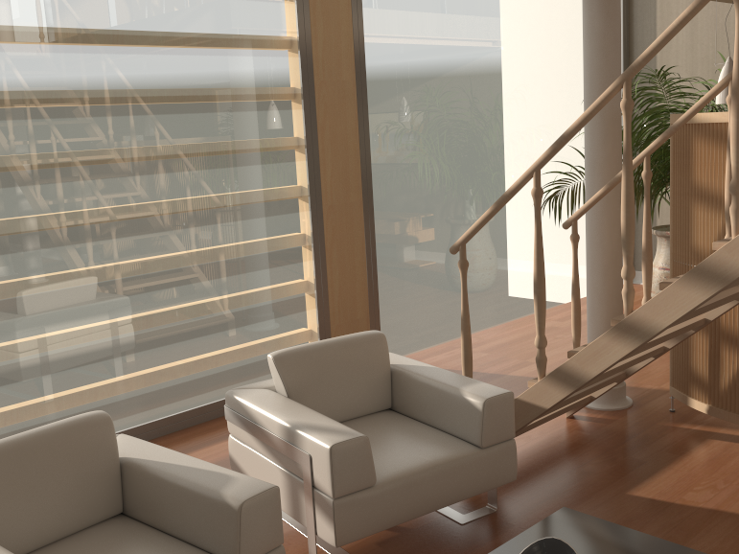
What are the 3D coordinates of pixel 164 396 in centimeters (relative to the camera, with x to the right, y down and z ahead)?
(-116, 67, 483)

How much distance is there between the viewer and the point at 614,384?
4.48 metres

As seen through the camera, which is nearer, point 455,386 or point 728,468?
point 455,386

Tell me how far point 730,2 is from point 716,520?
4148 millimetres

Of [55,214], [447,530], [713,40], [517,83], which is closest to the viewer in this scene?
[447,530]

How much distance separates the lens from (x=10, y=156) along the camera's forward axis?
4116 millimetres

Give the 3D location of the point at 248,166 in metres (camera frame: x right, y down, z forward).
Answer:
(-0.72, -0.66, 5.09)

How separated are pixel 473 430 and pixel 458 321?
10.5 feet

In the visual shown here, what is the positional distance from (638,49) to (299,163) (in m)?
4.14

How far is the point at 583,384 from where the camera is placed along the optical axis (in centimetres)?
351

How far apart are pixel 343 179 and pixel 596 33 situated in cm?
189

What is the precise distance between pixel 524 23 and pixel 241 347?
11.9 feet

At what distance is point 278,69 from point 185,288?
1455mm

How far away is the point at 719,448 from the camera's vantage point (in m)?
4.20

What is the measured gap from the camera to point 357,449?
120 inches

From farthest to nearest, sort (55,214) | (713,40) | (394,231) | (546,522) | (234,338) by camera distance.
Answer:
(713,40)
(394,231)
(234,338)
(55,214)
(546,522)

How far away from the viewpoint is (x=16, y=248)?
13.7 feet

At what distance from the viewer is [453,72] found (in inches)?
248

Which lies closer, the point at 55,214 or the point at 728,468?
the point at 728,468

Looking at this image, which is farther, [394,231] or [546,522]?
[394,231]

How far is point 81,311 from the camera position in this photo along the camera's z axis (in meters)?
4.44

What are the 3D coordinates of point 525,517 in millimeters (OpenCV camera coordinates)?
(663, 1018, 3608)

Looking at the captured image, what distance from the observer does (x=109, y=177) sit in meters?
4.48
